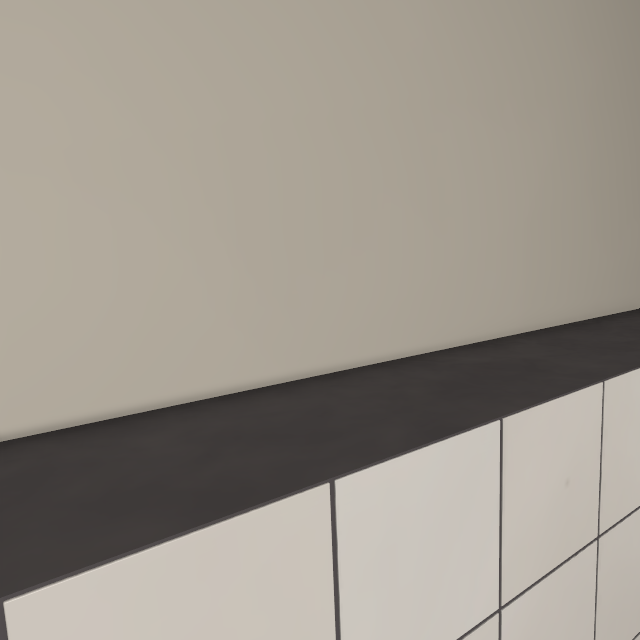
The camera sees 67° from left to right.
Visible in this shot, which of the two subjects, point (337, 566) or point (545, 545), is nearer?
point (337, 566)

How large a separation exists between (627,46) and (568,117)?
16.1cm

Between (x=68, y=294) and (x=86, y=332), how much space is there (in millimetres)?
22

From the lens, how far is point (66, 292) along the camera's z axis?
253mm

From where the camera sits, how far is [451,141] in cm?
41.2

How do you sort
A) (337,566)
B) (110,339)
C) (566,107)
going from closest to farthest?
(337,566)
(110,339)
(566,107)

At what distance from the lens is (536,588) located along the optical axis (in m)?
0.280

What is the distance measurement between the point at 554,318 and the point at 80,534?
1.663ft

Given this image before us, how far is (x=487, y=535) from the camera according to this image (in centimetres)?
24.8

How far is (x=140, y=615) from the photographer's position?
0.481 ft

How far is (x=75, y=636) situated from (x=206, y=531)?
0.043m

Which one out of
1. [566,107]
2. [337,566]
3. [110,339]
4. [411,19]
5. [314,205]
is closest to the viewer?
[337,566]

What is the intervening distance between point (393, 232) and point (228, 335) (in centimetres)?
15.9

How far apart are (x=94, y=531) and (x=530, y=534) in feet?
0.755

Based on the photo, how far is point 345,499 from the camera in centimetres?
19.0

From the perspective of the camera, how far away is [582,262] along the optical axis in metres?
0.553

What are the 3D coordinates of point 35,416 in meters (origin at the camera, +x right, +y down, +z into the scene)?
(-0.147, 0.050, 0.249)

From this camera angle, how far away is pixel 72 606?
13.5 cm

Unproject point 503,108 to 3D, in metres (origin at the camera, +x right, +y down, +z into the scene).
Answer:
(0.171, -0.197, 0.448)

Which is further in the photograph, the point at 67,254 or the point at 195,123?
the point at 195,123

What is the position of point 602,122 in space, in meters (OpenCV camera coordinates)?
(0.324, -0.227, 0.554)

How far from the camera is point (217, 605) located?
16.2 centimetres

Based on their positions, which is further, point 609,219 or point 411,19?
point 609,219
